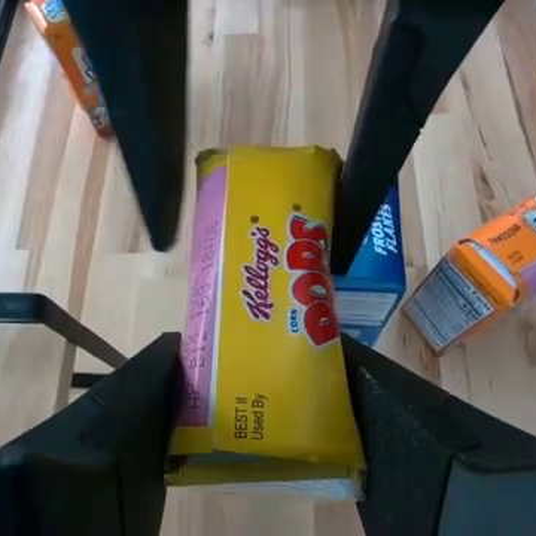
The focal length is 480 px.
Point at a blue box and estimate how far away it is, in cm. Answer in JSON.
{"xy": [368, 289], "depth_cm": 23.8}
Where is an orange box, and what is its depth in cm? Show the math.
Location: (514, 258)
Edge pixels: (486, 225), (530, 296)
Span in pixels = √((530 - 486)² + (296 - 225)²) = 84 px
Physical span ≈ 3.9 cm
Distance = focal length × physical span / span in pixels = 480 × 3.9 / 84 = 22.3 cm
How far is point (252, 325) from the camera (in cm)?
8.6
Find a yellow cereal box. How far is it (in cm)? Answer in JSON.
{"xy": [265, 429], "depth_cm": 7.9}
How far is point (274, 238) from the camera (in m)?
0.092
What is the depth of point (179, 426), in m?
0.082
